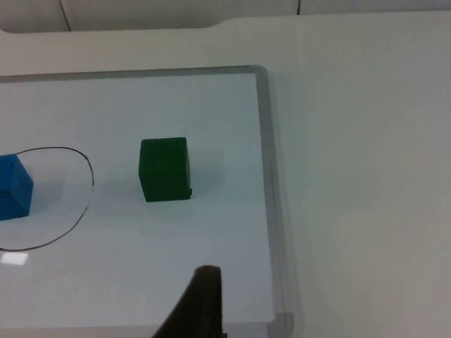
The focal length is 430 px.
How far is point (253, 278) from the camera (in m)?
0.406
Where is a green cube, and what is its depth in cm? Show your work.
Position in the image: (163, 156)
Endpoints: (162, 139), (165, 200)
Span in the image = √((165 − 162)² + (200 − 139)²) = 61 px
Real span ≈ 6.6 cm
Distance from the camera = focal length × real span / span in the image = 430 × 6.6 / 61 = 46.5 cm
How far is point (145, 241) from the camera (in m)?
0.437
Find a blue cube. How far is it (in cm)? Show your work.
Position in the image: (16, 182)
Endpoints: (16, 155), (16, 217)
Span in the image = 217 − 155 = 62 px
Real span ≈ 6.6 cm
Distance from the camera = focal length × real span / span in the image = 430 × 6.6 / 62 = 45.8 cm
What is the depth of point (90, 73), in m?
0.620
